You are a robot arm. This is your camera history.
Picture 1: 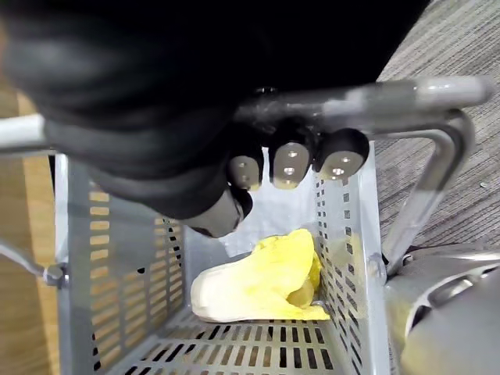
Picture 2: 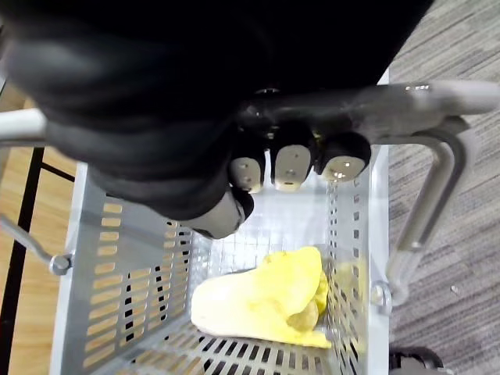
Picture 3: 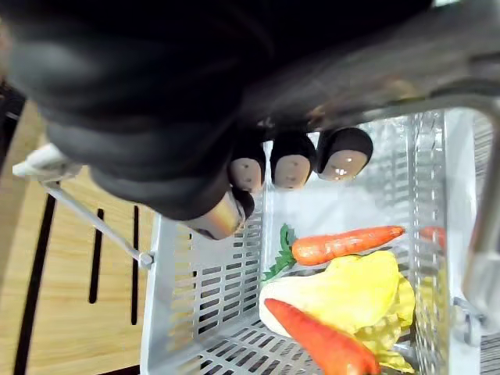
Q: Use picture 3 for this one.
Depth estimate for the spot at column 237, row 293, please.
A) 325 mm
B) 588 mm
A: A
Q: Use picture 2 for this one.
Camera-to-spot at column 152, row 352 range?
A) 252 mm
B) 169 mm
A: A
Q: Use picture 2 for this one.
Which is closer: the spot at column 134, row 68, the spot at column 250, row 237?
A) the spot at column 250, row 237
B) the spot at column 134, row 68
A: B
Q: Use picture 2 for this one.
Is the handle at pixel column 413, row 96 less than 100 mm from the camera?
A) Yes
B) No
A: A
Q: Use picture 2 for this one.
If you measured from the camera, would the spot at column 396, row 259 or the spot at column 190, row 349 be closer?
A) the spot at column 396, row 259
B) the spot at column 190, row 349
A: A
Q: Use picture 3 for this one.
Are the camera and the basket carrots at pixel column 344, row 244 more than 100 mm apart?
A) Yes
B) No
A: A
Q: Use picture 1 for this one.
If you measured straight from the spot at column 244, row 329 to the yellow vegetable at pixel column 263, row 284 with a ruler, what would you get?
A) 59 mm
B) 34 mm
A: A
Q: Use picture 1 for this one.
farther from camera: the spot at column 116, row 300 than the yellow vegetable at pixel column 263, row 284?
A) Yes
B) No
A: B
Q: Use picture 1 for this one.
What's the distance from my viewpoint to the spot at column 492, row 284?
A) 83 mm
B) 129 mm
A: B
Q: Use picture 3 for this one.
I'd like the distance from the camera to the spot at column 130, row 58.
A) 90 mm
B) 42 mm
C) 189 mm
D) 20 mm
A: B
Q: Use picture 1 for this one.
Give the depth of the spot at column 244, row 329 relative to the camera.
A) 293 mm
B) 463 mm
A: A
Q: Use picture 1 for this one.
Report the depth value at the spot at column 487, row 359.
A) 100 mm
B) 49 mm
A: A
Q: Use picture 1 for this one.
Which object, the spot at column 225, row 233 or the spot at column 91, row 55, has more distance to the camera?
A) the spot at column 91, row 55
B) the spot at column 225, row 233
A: B
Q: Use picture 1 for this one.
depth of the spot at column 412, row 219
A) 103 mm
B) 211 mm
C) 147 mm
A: A
